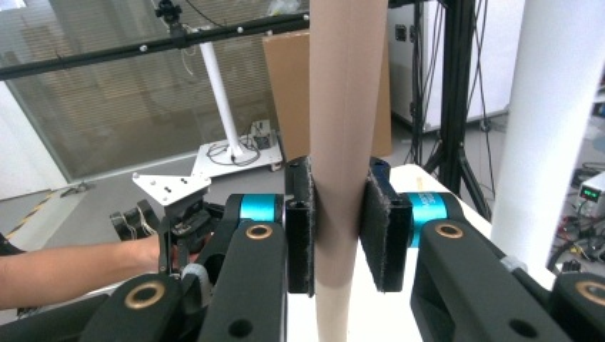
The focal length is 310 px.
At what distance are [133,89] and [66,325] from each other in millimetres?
2332

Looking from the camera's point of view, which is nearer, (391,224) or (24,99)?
(391,224)

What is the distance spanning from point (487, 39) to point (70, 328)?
2.408 m

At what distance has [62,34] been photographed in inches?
82.29

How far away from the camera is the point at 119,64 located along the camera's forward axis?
233.3 cm

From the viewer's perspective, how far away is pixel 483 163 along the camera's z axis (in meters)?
1.919

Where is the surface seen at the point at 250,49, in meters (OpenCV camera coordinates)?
(-0.391, -0.919, 2.338)

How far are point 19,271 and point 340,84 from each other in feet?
1.996

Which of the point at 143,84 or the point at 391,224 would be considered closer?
the point at 391,224

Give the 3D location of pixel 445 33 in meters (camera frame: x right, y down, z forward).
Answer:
(0.593, -0.567, 1.272)

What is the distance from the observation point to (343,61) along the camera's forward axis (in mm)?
70

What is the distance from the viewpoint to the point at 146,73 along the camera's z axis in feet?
7.843

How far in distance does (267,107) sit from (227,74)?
40.3 centimetres

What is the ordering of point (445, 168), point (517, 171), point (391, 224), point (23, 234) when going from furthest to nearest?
point (23, 234)
point (445, 168)
point (517, 171)
point (391, 224)

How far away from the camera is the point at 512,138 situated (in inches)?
4.22

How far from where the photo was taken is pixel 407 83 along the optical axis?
2192mm

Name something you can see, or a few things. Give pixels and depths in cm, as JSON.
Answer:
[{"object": "spatula handle", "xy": [341, 143], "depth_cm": 8.1}]

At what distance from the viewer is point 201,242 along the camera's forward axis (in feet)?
1.322
